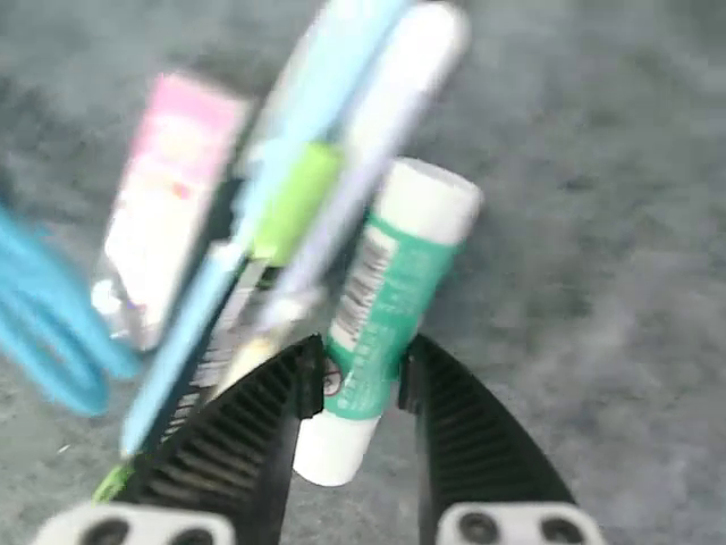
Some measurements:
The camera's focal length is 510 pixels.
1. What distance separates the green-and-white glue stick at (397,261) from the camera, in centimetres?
Approximately 10.7 centimetres.
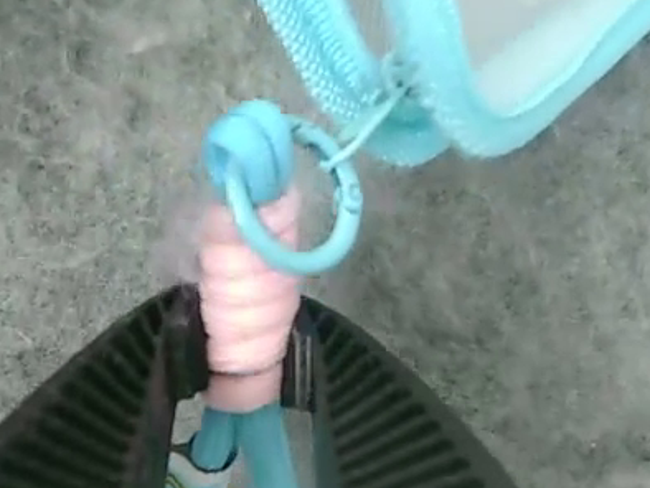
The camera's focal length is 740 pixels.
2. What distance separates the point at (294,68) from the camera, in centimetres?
Approximately 19.4 centimetres.
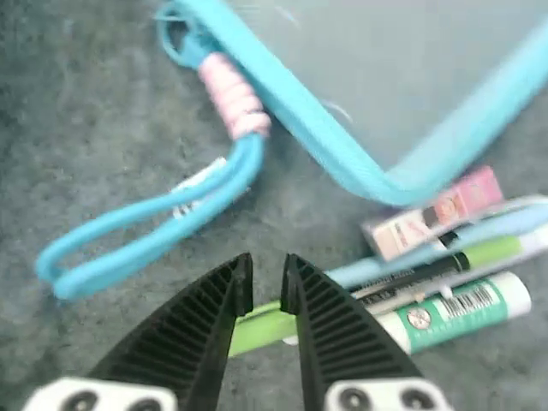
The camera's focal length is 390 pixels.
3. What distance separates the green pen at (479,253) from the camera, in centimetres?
Approximately 16.7 centimetres.
